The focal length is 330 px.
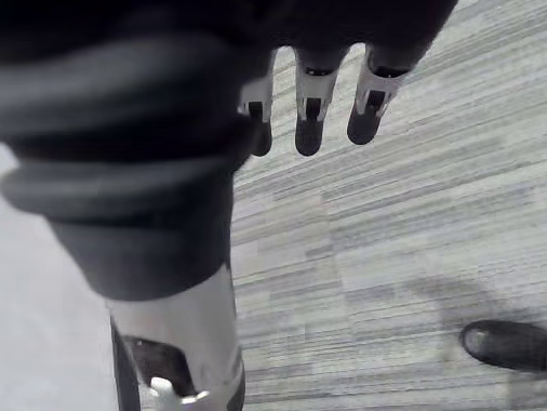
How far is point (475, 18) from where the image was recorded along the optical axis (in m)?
0.637

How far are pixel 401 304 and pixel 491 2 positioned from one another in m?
0.569

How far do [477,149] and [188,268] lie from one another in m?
0.630

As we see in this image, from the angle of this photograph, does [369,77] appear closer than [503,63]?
Yes

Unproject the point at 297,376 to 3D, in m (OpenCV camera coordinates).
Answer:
(0.044, 0.313, 0.573)

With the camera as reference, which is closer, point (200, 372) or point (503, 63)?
point (200, 372)

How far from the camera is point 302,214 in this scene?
657 mm

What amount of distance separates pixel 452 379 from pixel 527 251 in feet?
0.741

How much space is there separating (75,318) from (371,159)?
702mm

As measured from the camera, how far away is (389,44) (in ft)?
0.261

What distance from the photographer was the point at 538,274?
0.493 metres

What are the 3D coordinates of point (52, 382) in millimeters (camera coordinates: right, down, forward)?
(-429, 343, 588)

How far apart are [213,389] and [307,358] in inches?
21.79

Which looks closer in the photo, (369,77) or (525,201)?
(369,77)

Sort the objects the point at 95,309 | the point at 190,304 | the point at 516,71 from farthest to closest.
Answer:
1. the point at 95,309
2. the point at 516,71
3. the point at 190,304

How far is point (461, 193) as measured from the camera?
559 mm

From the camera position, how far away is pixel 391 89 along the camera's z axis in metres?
0.140

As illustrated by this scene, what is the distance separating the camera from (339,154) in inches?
26.15

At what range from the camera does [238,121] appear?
57mm

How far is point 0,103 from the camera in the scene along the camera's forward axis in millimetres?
45

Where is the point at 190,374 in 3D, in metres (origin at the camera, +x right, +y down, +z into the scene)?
(-0.019, 0.040, 0.073)

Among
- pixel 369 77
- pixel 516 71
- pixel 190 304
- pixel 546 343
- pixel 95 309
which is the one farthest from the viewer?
pixel 95 309

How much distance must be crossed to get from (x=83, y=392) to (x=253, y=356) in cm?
36.8
